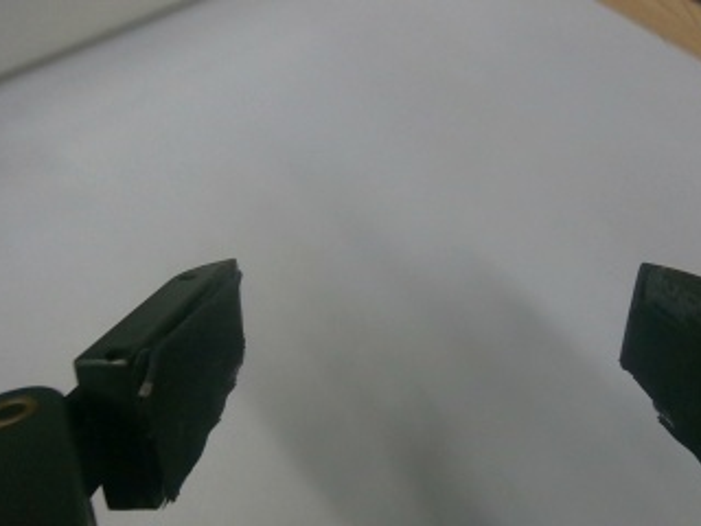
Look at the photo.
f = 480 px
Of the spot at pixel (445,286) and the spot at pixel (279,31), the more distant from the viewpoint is the spot at pixel (279,31).
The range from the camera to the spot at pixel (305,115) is 26.5 cm.
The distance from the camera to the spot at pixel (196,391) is 7.7 cm.
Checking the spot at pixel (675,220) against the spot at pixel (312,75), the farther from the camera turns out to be the spot at pixel (312,75).
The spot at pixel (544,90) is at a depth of 27.7 cm.
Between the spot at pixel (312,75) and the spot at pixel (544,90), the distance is 13.9 cm.
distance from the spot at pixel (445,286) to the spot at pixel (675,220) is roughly 13.0 cm
